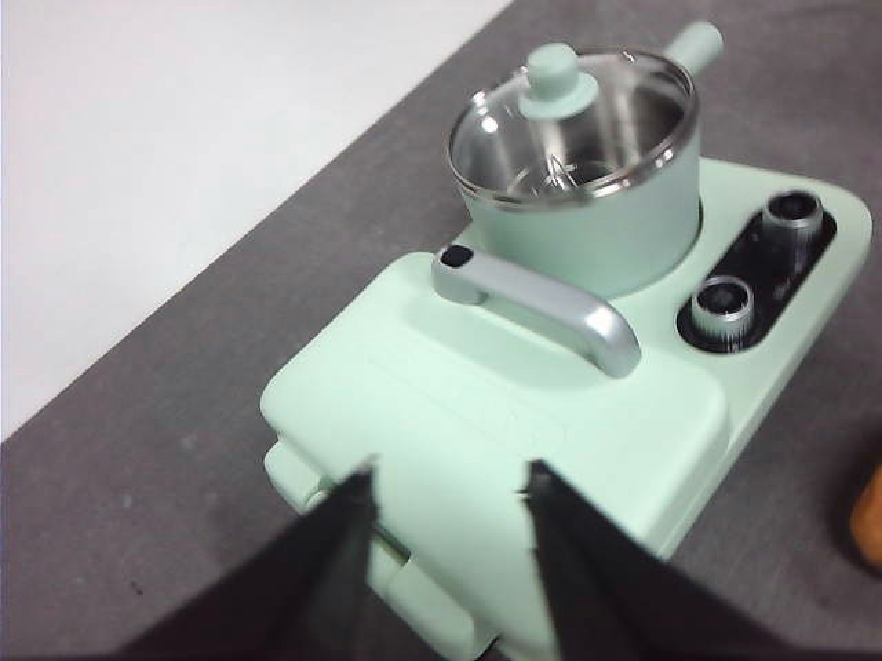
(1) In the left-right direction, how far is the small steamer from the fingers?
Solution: 8 cm right
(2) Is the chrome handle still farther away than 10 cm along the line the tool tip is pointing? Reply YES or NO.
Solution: YES
